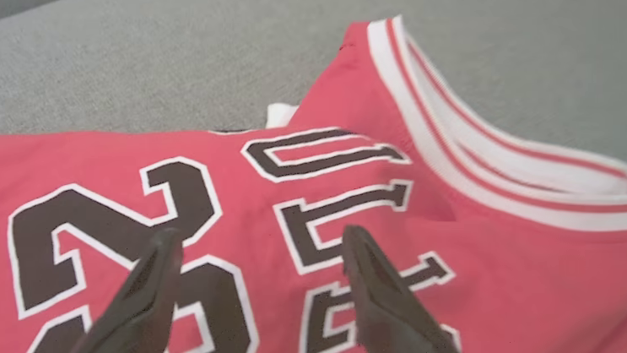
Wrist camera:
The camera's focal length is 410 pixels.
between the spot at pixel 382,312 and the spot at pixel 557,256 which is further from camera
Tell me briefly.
That would be the spot at pixel 557,256.
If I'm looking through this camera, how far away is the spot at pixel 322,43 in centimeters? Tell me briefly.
About 29 cm.
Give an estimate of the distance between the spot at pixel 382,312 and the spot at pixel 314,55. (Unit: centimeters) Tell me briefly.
Best guess: 22 cm.
